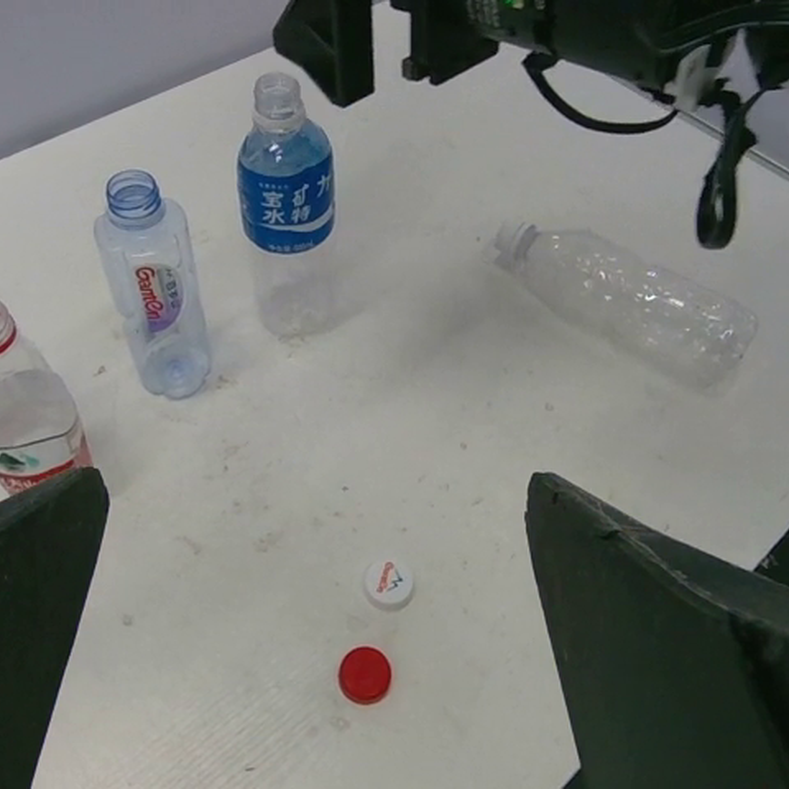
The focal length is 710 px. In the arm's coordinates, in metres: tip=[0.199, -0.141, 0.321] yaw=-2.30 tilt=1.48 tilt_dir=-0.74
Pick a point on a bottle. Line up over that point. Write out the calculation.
Bottle: pixel (140, 229)
Spot straight below the gripper: (296, 738)
Error right in the picture ≈ -0.103 m
Error up in the picture ≈ 0.241 m
Picture right, in the arm's axes = (cos(yaw), sin(yaw)) = (cos(-2.30), sin(-2.30)) = (-0.666, -0.746)
Picture up, in the arm's axes = (-sin(yaw), cos(yaw)) = (0.746, -0.666)
Move = error right · picture right + error up · picture up = -0.103 · (-0.666, -0.746) + 0.241 · (0.746, -0.666) = (0.248, -0.084) m
Goal = tip + move = (0.199, -0.141) + (0.248, -0.084) = (0.447, -0.225) m
Length of the move = √(0.248² + (-0.084)²) = 0.262 m
Lined up before the move (within 0.02 m)? 0.262 ≥ 0.02, so no
